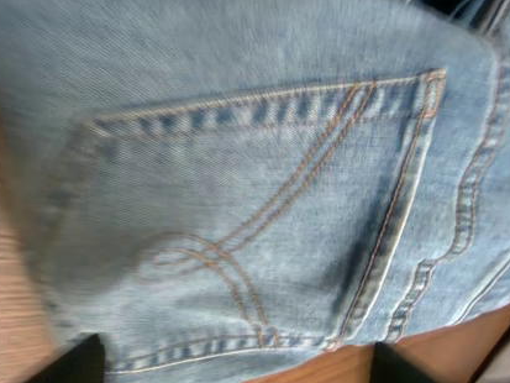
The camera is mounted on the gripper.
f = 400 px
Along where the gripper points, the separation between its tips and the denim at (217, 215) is 3.3 in.
